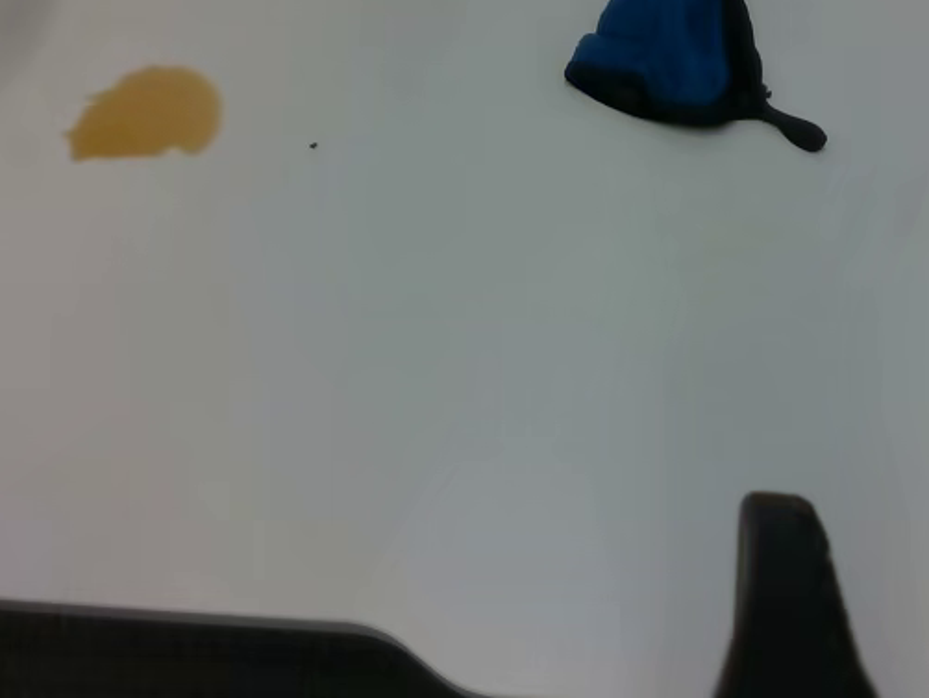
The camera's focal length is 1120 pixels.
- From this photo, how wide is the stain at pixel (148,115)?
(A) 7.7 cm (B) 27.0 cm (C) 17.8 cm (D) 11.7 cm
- A
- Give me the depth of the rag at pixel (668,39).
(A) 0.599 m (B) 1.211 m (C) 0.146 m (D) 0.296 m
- A
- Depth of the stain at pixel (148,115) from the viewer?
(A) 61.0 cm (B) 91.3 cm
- A
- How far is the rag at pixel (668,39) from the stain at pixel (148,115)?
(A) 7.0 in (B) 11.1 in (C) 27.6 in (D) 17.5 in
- B
